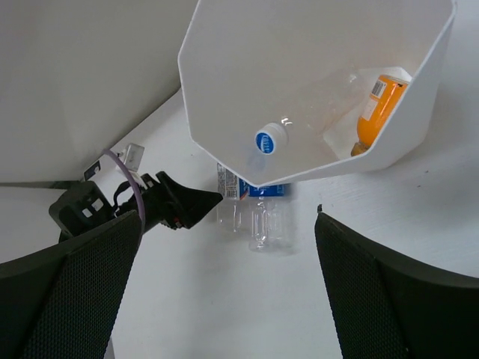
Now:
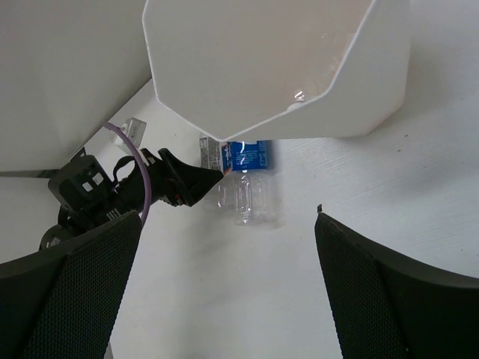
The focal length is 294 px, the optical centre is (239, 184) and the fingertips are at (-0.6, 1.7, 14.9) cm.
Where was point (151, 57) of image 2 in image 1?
[185, 96]
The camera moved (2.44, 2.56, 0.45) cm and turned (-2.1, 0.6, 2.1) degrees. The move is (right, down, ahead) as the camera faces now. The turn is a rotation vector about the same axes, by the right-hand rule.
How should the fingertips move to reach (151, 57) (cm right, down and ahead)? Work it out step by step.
Same point in image 1: (185, 96)
Lens distortion: small
Without the rotation = (185, 96) rotated by (2.1, -0.6, -2.1) degrees = (178, 86)
Disparity in y = 86 - 57 = 29 px
Pixels from centre = 86 - 184 = -98 px
Depth = (focal length × move down - pixels from centre × move ahead) / disparity = (294 × 2.56 - (-98) × 0.45) / 29 = (752.64 - (-44.1)) / 29 = 796.74 / 29 = 27.5 cm
Right of the camera = (x - centre x) × depth / focal length = (151 - 239) × 27.5 / 294 = -8.2 cm
Down from the camera = (y - centre y) × depth / focal length = (57 - 184) × 27.5 / 294 = -11.9 cm
Offset = (right, down, depth) - fingertips = (-8.2, -11.9, 27.5) - (-0.6, 1.7, 14.9) = (-7.6, -13.6, 12.6) cm
Between the fingers? no
